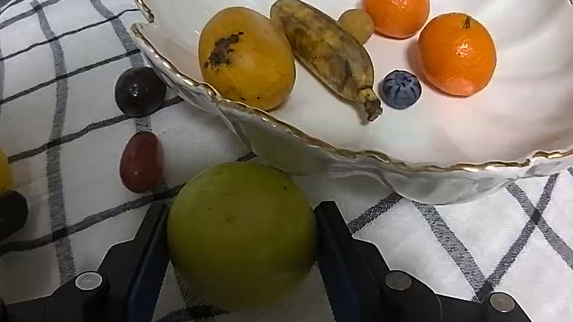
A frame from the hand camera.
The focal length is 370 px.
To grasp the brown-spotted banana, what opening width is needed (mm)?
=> 29 mm
